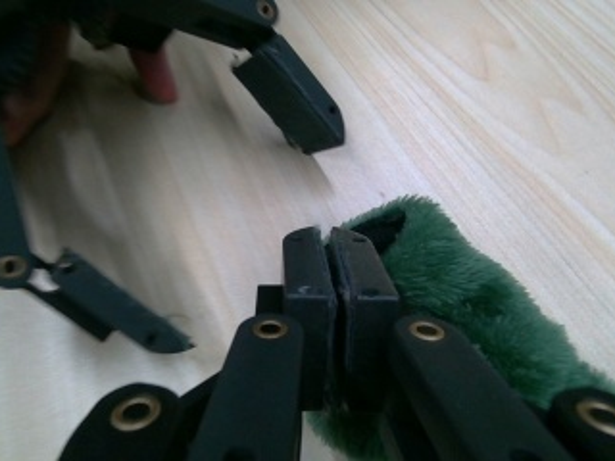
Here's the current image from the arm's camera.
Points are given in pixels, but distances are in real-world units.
**Estimate the distance that separates the spot at pixel x=602, y=304 and the spot at pixel x=237, y=237. Tell me briefly.**
About 11.8 cm, straight-line.

**Estimate the distance that separates the spot at pixel x=421, y=212 and the spot at pixel x=475, y=289. Tell me briefly.**
About 2.2 cm, straight-line.

**Estimate the distance that separates the spot at pixel x=221, y=206 and the spot at pixel x=464, y=367. Tell me briefly.**
About 10.8 cm, straight-line.

**distance camera the spot at pixel x=475, y=289
Answer in a sentence.**
Its depth is about 9.2 cm.

**What's the distance from my viewpoint to the spot at pixel x=221, y=206? Tell me briefly.**
About 15.1 cm.

